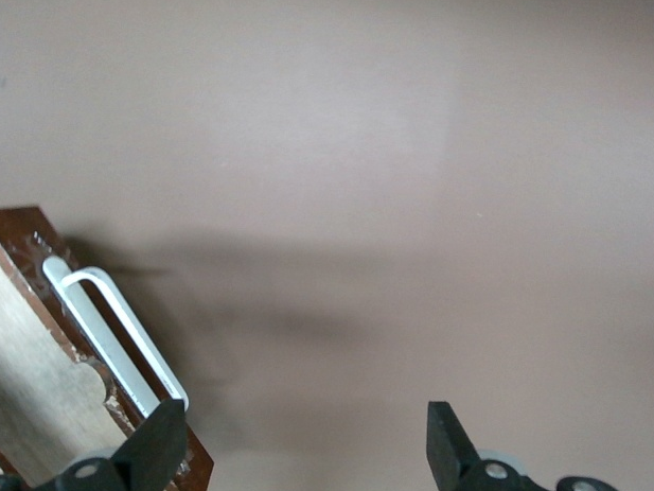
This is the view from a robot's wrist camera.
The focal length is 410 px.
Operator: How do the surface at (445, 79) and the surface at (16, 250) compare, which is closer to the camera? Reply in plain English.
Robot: The surface at (16, 250) is closer.
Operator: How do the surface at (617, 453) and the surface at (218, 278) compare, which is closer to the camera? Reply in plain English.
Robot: The surface at (218, 278) is closer.
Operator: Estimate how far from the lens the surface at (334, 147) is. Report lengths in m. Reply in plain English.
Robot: Roughly 0.506 meters.
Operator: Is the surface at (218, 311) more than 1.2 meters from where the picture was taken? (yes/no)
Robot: no
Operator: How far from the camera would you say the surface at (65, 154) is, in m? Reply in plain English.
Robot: About 0.494 meters from the camera.
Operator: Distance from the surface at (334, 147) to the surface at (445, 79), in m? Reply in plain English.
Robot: Roughly 0.157 meters in a straight line.
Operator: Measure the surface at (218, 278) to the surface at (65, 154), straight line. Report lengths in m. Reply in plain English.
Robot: 0.232 meters
